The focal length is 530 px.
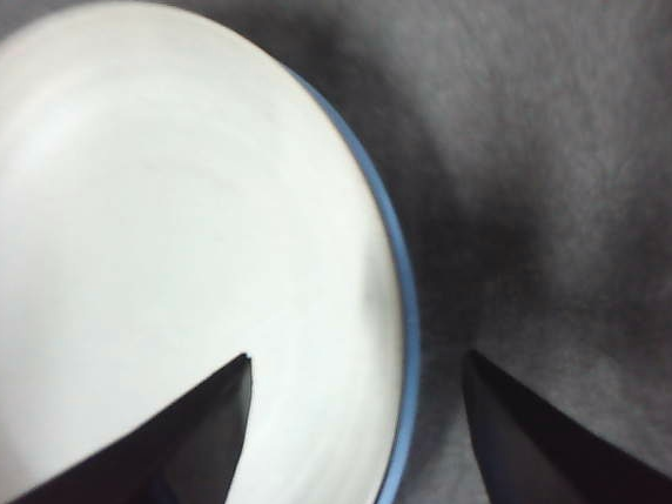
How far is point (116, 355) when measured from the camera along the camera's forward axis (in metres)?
0.20

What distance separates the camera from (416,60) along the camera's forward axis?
0.17m

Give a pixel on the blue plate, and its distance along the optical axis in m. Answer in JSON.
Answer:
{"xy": [407, 316], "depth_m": 0.133}

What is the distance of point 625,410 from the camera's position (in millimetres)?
132

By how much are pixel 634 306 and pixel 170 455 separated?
0.11 m

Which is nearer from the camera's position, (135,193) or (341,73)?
(341,73)

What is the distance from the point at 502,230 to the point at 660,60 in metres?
0.06

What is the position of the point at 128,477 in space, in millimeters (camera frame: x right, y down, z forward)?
(-29, 31, 76)

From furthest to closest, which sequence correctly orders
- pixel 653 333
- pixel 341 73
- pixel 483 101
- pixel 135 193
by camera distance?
1. pixel 135 193
2. pixel 341 73
3. pixel 483 101
4. pixel 653 333

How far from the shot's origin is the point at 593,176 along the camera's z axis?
13.9cm

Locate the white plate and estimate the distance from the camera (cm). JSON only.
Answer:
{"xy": [170, 246], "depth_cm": 19.1}

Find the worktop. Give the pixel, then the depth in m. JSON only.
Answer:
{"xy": [580, 174], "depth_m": 0.141}

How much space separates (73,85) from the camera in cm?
19.7

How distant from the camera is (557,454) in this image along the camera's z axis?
0.08 m

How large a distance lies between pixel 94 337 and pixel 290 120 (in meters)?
0.12

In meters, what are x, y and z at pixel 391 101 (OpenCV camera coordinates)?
(0.018, -0.048, 0.168)

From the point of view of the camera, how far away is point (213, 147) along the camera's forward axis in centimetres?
18.2

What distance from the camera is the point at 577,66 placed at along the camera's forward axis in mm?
144

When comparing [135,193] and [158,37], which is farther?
[135,193]

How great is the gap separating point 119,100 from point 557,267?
0.16 metres
